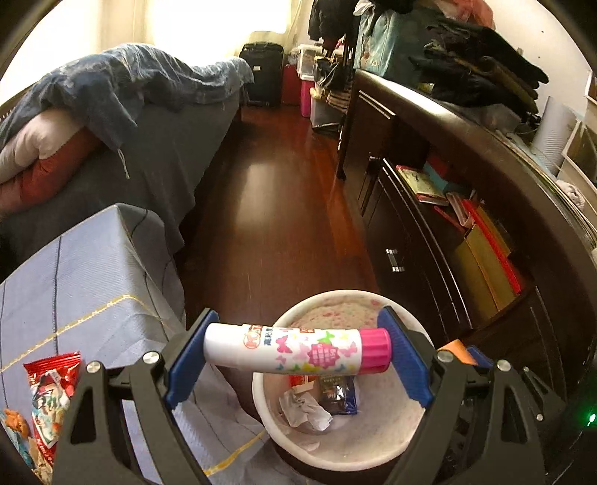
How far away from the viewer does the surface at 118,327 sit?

It's about 5.4in away.

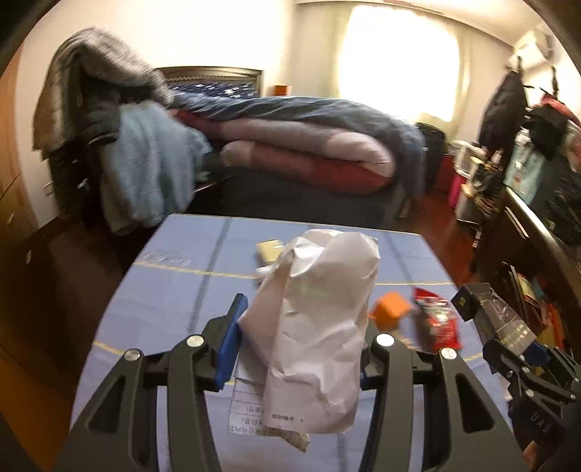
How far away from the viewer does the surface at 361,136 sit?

It's about 19.2in away.

